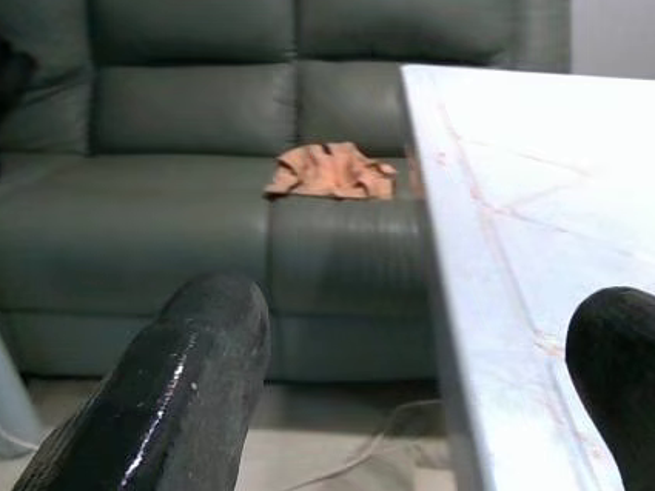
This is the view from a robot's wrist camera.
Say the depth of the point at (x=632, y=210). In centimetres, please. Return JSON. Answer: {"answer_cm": 40.9}
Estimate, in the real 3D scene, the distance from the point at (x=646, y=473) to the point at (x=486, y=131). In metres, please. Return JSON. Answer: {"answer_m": 0.520}
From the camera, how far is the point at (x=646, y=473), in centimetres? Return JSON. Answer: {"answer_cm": 7.7}
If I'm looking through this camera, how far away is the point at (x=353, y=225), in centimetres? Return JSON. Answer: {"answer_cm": 105.8}
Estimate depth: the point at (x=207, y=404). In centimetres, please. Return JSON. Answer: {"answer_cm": 7.2}
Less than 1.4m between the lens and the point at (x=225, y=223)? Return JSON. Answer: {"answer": true}
